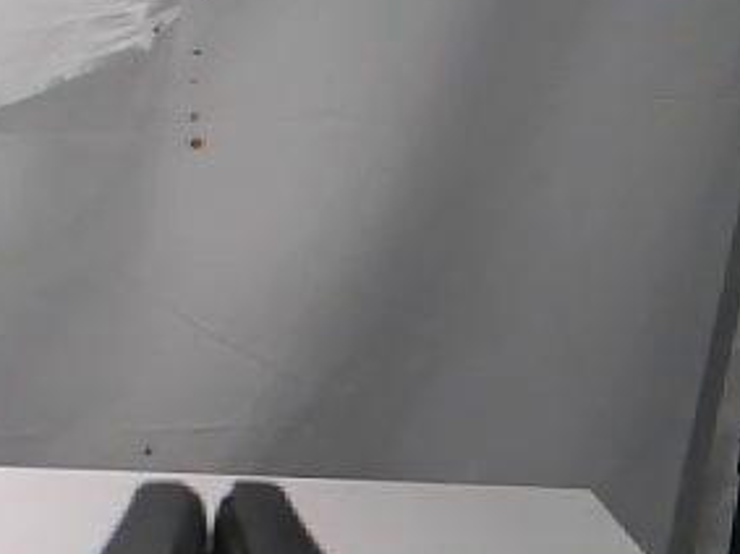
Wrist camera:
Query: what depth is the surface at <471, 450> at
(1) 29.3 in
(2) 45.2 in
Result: 2
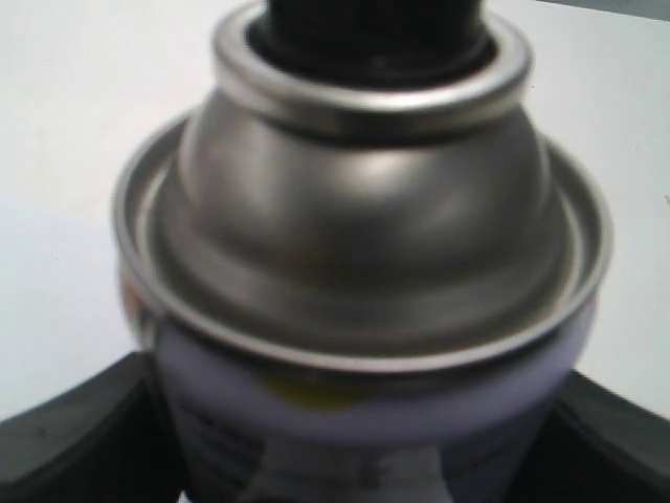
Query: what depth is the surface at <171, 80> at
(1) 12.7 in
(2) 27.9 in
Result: 1
